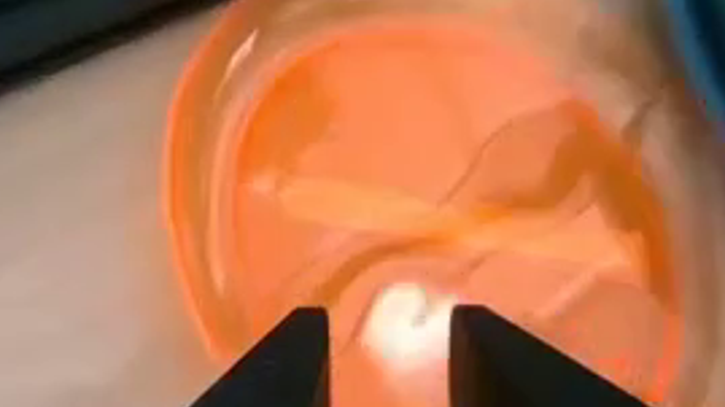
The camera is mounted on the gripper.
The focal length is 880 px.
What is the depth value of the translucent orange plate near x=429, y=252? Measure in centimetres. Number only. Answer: 21.1
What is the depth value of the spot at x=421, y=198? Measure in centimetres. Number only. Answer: 21.7
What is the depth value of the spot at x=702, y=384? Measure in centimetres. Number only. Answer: 22.5
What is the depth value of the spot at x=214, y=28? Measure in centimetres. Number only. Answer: 20.4
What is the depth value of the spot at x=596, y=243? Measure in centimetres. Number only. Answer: 23.3
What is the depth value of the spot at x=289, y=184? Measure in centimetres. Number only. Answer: 20.3
